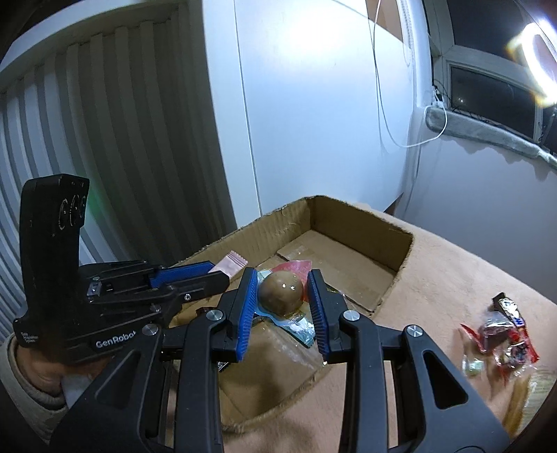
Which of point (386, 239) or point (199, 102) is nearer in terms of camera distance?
point (199, 102)

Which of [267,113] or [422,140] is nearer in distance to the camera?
[267,113]

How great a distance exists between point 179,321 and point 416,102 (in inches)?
32.26

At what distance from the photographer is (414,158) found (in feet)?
1.99

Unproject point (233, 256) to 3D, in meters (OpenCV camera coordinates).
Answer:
(-0.039, 0.030, 0.180)

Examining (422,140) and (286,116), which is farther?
(422,140)

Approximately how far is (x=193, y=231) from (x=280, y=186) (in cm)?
18.5

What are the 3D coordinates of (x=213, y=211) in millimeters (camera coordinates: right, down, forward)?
(-98, -14, 309)

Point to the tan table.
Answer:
(463,278)

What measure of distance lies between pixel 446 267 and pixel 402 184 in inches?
20.38

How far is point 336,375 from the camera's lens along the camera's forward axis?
0.507 feet

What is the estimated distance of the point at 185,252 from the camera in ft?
1.21

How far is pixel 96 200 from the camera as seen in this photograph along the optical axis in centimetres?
23.2

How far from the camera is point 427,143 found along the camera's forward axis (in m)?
0.55

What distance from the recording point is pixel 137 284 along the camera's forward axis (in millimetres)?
144

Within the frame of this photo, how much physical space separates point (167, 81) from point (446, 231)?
88.8cm

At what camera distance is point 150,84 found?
21.8cm

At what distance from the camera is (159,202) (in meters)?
0.31
